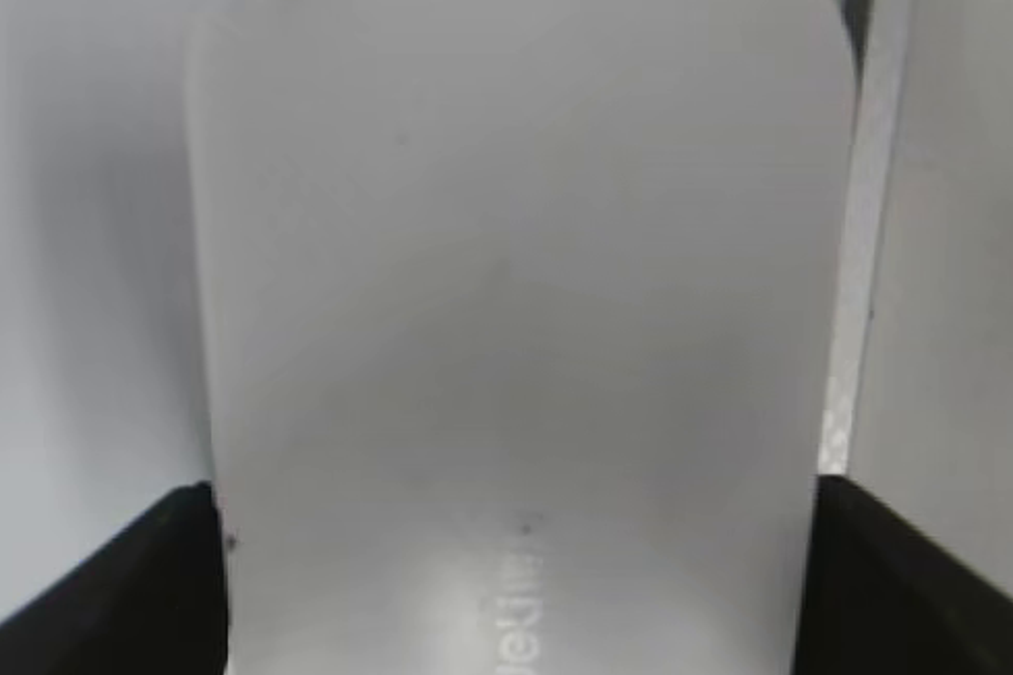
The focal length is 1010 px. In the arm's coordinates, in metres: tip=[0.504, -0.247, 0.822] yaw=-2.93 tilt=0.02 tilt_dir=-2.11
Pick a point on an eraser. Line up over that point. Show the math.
Eraser: at (510, 357)
Spot straight below the gripper: (504, 552)
Error right in the image ≈ 0.000 m
Error up in the image ≈ 0.029 m
Image right, in the arm's axes = (cos(yaw), sin(yaw)) = (cos(-2.93), sin(-2.93)) = (-0.978, -0.210)
Image up, in the arm's axes = (-sin(yaw), cos(yaw)) = (0.210, -0.978)
Move = error right × image right + error up × image up = 0.000 × (-0.978, -0.210) + 0.029 × (0.210, -0.978) = (0.006, -0.028) m
Goal = tip + move = (0.504, -0.247) + (0.006, -0.028) = (0.510, -0.275) m
Length of the move = √(0.006² + (-0.028)²) = 0.029 m
Lined up before the move (within 0.02 m)? 0.029 ≥ 0.02, so no
